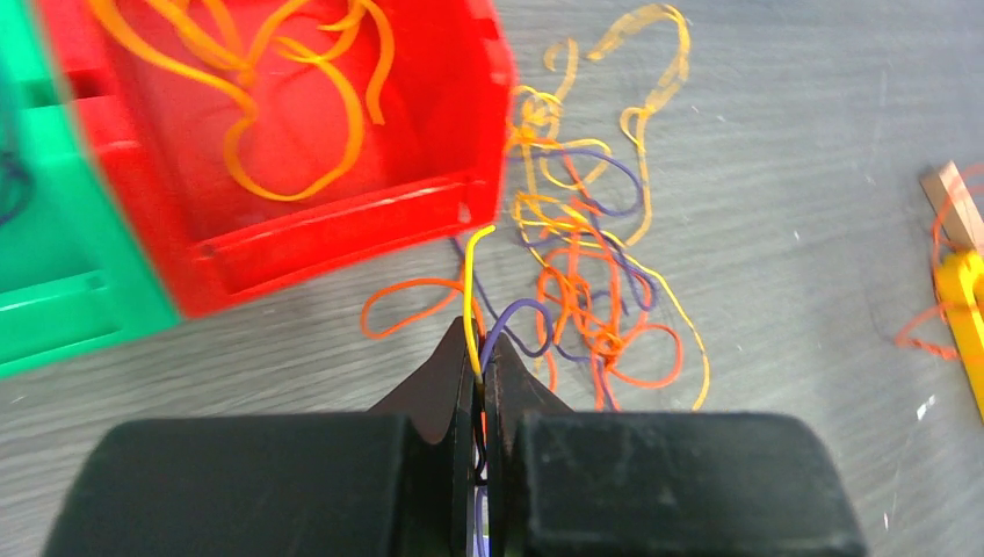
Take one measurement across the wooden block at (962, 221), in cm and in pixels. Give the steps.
Actual size ≈ 6.9 cm
Opposite edges: (937, 172), (977, 251)
Apparent size = √((977 - 937)² + (251 - 172)²) = 89 px
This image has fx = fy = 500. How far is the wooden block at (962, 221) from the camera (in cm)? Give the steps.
Distance = focal length · actual size / apparent size = 500 · 6.9 / 89 = 38.8 cm
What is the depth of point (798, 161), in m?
0.334
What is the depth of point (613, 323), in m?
0.262
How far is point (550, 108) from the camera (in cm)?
26.3
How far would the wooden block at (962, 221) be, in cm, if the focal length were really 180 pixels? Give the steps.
Distance = focal length · actual size / apparent size = 180 · 6.9 / 89 = 14.0 cm
